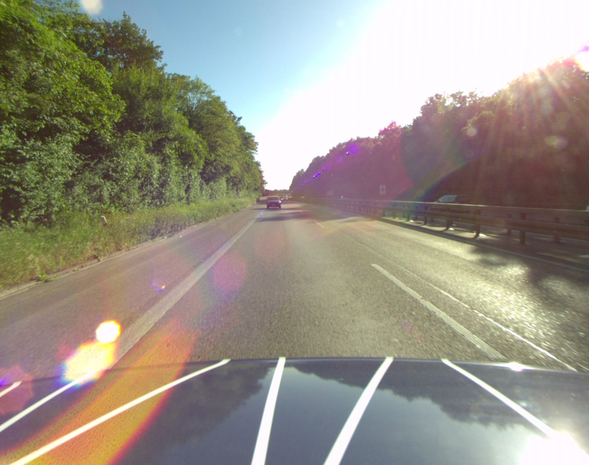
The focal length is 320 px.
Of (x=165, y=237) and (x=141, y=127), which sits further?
(x=141, y=127)

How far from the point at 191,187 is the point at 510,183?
31793mm

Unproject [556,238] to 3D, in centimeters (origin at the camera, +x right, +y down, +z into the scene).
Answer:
(611, 10, 773)

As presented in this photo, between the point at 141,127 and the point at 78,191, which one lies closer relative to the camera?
the point at 78,191

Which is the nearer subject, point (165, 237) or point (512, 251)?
point (512, 251)

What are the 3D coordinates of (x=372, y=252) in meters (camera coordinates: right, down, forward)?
(2.17, 0.53, 9.21)

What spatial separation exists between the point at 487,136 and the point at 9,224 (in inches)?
1554

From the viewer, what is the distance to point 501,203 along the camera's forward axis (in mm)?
29658

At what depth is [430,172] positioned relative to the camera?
152 feet

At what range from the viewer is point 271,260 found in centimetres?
843

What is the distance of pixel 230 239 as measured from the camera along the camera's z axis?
12.3m

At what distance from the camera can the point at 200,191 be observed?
99.9 feet

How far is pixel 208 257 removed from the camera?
910 cm

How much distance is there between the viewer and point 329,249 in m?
9.91

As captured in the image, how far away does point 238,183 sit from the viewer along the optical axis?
66952 millimetres

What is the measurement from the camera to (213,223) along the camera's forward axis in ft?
65.4

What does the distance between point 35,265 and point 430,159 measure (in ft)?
156

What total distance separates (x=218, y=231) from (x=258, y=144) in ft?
180

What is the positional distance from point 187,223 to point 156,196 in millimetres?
5902

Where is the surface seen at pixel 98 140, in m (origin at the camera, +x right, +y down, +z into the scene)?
(-8.82, -4.10, 13.48)

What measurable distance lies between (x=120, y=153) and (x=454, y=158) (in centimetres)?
4603

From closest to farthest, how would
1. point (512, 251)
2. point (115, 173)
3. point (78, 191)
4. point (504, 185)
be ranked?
1. point (512, 251)
2. point (78, 191)
3. point (115, 173)
4. point (504, 185)

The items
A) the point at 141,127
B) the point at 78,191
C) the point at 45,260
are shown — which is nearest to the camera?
the point at 45,260
